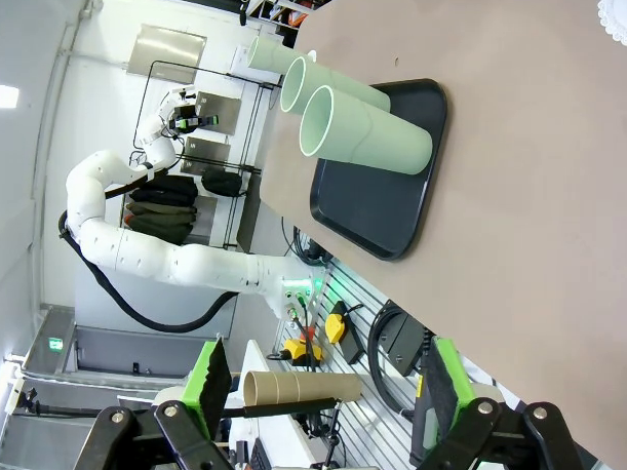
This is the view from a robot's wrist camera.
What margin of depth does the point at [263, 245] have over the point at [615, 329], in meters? 3.71 metres
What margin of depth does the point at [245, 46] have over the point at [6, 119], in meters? 1.60 metres
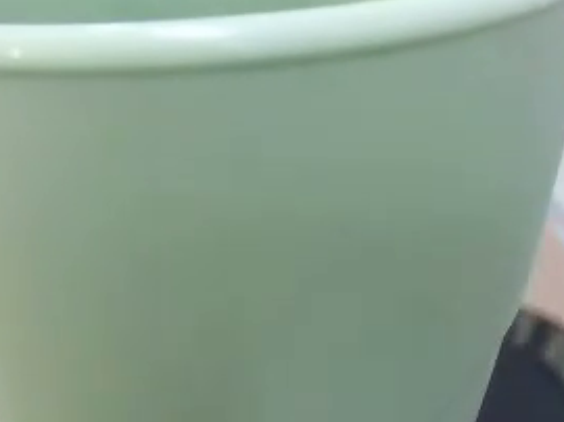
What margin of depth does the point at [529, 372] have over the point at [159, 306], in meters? 0.30 metres
